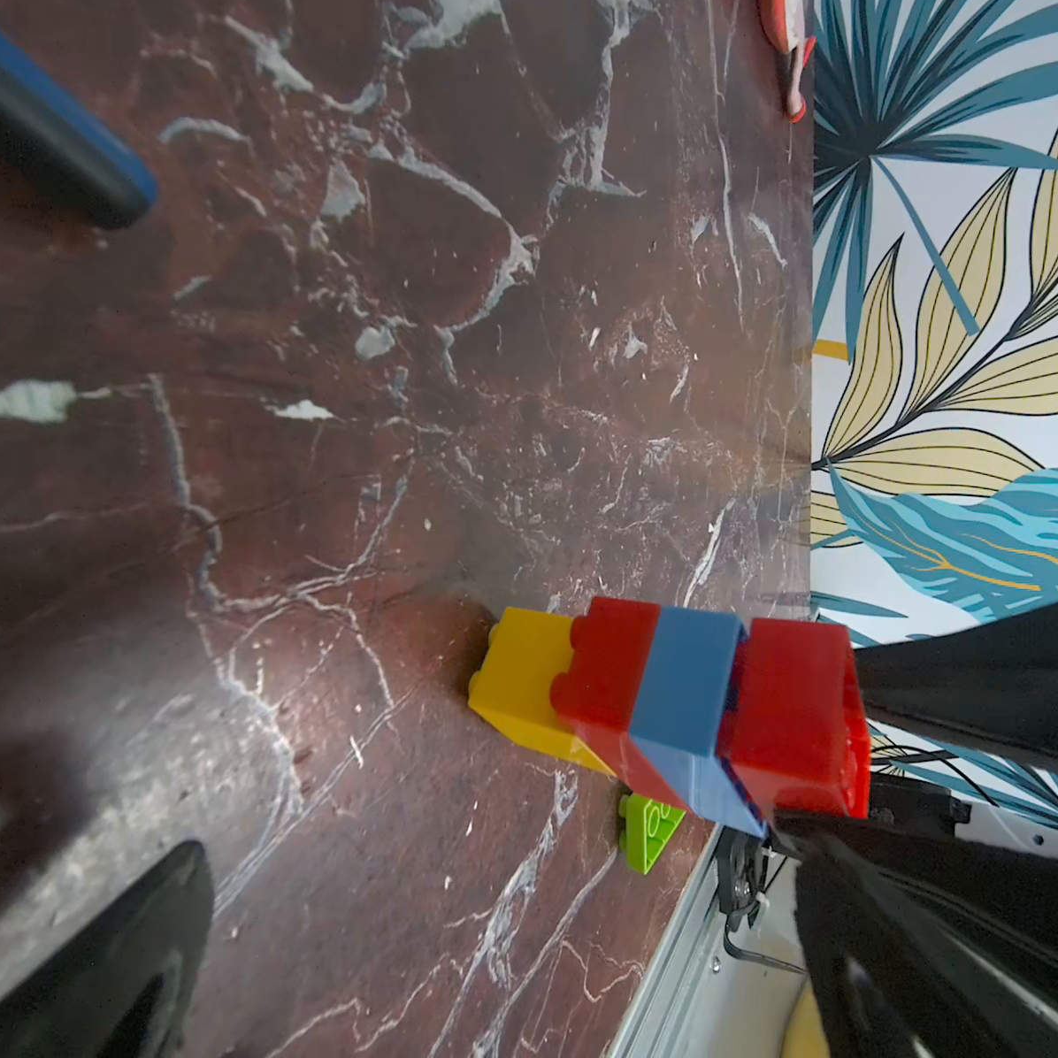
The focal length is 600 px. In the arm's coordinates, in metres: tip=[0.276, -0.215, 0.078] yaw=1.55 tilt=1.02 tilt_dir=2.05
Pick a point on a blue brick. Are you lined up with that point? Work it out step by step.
Blue brick: pixel (679, 698)
Spot straight below the gripper: (271, 763)
Error right in the image ≈ 0.053 m
Error up in the image ≈ 0.013 m
Image right, in the arm's axes = (cos(yaw), sin(yaw)) = (cos(1.55), sin(1.55)) = (0.021, 1.000)
Image up, in the arm's axes = (-sin(yaw), cos(yaw)) = (-1.000, 0.021)
Move = error right × image right + error up × image up = 0.053 × (0.021, 1.000) + 0.013 × (-1.000, 0.021) = (-0.012, 0.053) m
New position = tip + move = (0.276, -0.215) + (-0.012, 0.053) = (0.264, -0.162) m
Length of the move = √((-0.012)² + 0.053²) = 0.054 m
Lined up (within 0.02 m)? 0.054 ≥ 0.02, so no
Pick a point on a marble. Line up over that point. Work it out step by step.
Marble: pixel (108, 514)
Spot straight below the gripper: (271, 763)
Error right in the image ≈ -0.031 m
Error up in the image ≈ 0.052 m
Image right, in the arm's axes = (cos(yaw), sin(yaw)) = (cos(1.55), sin(1.55)) = (0.021, 1.000)
Image up, in the arm's axes = (-sin(yaw), cos(yaw)) = (-1.000, 0.021)
Move = error right × image right + error up × image up = -0.031 × (0.021, 1.000) + 0.052 × (-1.000, 0.021) = (-0.053, -0.030) m
New position = tip + move = (0.276, -0.215) + (-0.053, -0.030) = (0.223, -0.245) m
Length of the move = √((-0.053)² + (-0.030)²) = 0.061 m
Lined up before moving (within 0.02 m)? 0.061 ≥ 0.02, so no
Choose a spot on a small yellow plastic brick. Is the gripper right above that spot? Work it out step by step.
Small yellow plastic brick: pixel (532, 635)
Spot straight below the gripper: (271, 763)
Error right in the image ≈ 0.071 m
Error up in the image ≈ 0.016 m
Image right, in the arm's axes = (cos(yaw), sin(yaw)) = (cos(1.55), sin(1.55)) = (0.021, 1.000)
Image up, in the arm's axes = (-sin(yaw), cos(yaw)) = (-1.000, 0.021)
Move = error right × image right + error up × image up = 0.071 × (0.021, 1.000) + 0.016 × (-1.000, 0.021) = (-0.015, 0.071) m
New position = tip + move = (0.276, -0.215) + (-0.015, 0.071) = (0.261, -0.144) m
Length of the move = √((-0.015)² + 0.071²) = 0.073 m
Lined up (within 0.02 m)? 0.073 ≥ 0.02, so no
